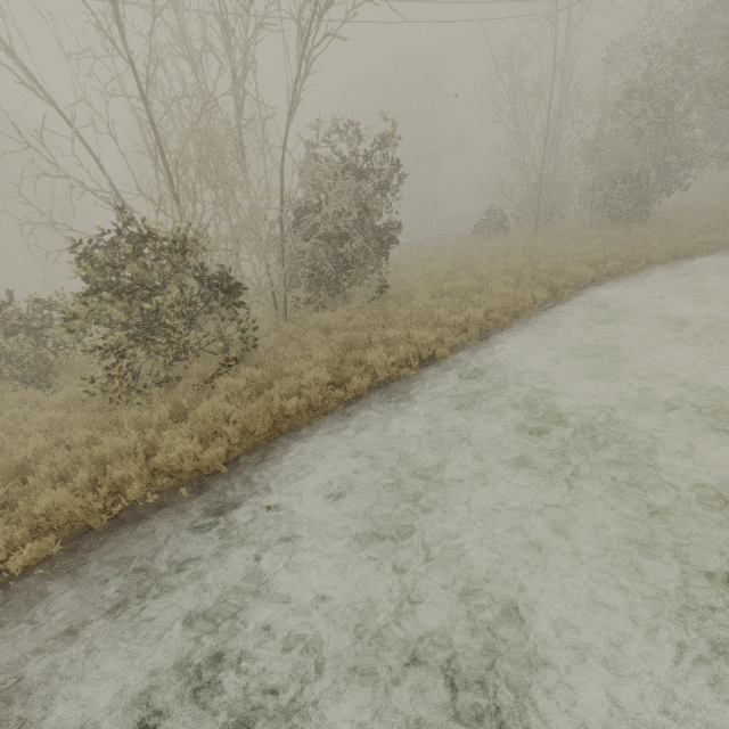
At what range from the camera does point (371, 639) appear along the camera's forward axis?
330cm

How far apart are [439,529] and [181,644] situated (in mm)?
2802

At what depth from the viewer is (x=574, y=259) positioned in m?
13.1

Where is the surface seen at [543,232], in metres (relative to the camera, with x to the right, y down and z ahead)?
(10.41, -7.63, 21.14)

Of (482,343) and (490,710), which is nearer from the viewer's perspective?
(490,710)

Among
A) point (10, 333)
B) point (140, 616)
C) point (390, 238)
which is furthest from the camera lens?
point (390, 238)

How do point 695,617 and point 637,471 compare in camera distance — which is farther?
point 637,471

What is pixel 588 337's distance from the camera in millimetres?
8281

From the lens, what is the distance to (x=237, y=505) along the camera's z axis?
4.84 m

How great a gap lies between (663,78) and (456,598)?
22.3 m

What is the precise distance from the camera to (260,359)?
9.02 m

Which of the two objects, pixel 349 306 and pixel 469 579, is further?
pixel 349 306

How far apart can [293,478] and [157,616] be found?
2071mm

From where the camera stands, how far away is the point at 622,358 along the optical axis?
24.1ft

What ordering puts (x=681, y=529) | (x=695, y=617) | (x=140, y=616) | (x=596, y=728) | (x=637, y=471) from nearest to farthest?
(x=596, y=728) < (x=695, y=617) < (x=140, y=616) < (x=681, y=529) < (x=637, y=471)

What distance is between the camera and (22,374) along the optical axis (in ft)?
31.4

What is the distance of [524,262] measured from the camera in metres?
13.9

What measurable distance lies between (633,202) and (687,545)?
62.9 feet

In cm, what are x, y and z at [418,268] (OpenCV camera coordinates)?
(248, -442, 1673)

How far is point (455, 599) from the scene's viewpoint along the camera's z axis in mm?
3553
